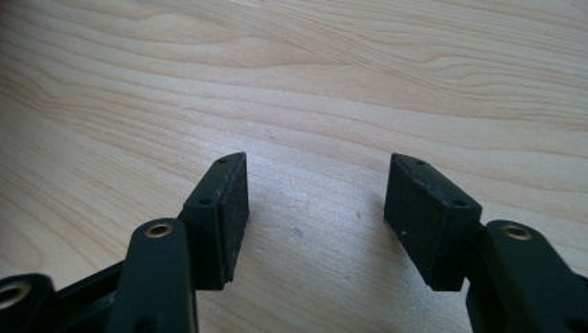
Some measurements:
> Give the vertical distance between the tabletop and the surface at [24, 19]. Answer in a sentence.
Its height is 0.0 cm.
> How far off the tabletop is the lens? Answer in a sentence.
The camera is at 10.5 cm.
